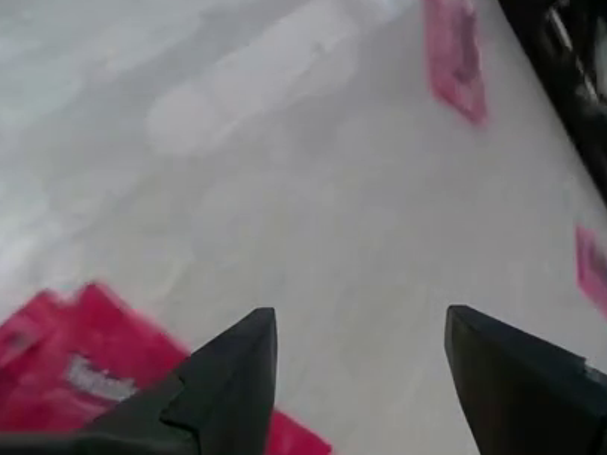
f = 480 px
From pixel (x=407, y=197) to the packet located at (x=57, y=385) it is 18 centimeters.
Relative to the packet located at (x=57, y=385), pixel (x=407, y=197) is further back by 13 centimeters.
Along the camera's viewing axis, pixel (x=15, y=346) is 12 centimeters out.
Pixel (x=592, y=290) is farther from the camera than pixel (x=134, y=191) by 25 centimeters.
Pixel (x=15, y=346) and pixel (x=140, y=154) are 7 centimeters apart.
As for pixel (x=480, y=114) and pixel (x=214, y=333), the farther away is pixel (x=480, y=114).
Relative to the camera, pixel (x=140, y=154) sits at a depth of 16 centimeters.
